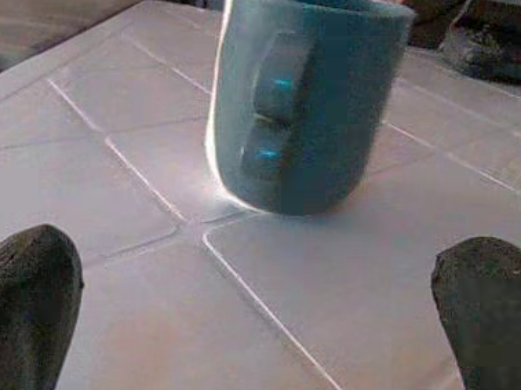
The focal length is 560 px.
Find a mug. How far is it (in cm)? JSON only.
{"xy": [308, 54], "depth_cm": 20.2}
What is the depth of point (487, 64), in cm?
53.8
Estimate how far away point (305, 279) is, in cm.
20.3
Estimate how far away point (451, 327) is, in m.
0.095
